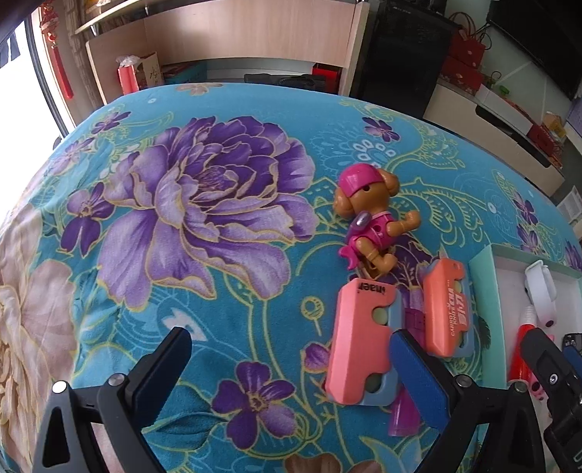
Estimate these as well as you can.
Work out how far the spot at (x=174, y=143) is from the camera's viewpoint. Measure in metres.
That's 0.209 metres.
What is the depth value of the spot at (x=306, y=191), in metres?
Depth: 0.182 metres.
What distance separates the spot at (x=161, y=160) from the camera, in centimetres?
Depth: 19.4 centimetres.
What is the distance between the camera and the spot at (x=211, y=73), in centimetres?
Approximately 128.4 centimetres.
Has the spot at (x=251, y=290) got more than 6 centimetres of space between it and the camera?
Yes.
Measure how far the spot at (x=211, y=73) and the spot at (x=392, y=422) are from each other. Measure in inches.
Approximately 71.3 inches.
